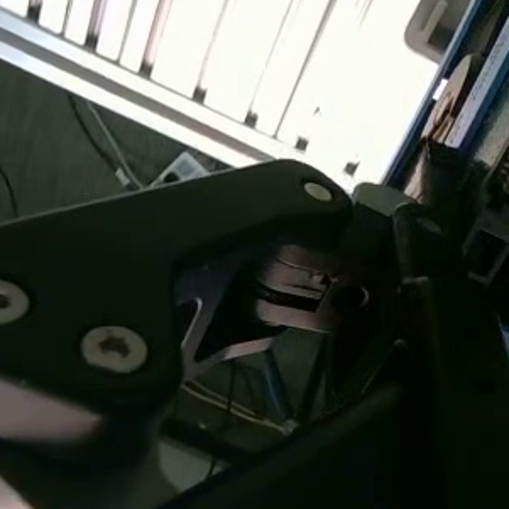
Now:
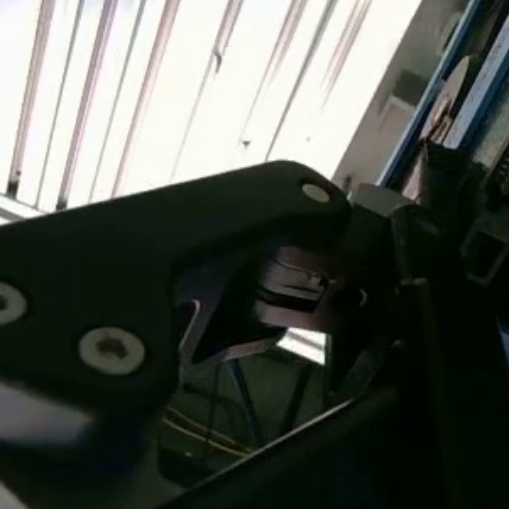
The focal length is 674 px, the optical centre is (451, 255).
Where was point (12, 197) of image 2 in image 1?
[34, 20]
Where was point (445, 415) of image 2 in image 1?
on the gripper
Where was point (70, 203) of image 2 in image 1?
[103, 31]
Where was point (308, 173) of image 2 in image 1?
on the gripper
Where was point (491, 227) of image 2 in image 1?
moved
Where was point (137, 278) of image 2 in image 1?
on the gripper
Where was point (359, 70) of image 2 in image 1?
out of view
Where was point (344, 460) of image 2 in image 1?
on the gripper
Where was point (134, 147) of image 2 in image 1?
out of view
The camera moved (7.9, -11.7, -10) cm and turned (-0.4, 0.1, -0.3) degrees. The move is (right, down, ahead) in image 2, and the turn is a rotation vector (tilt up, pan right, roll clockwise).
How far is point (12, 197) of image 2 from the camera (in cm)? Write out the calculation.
Same point in image 1: (34, 20)
Lens distortion: too large to triangulate
Depth ~ 56.0 cm
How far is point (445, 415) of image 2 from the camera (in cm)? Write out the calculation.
Same point in image 1: it moves with the camera, so can't triangulate
Depth ~ 7.6 cm
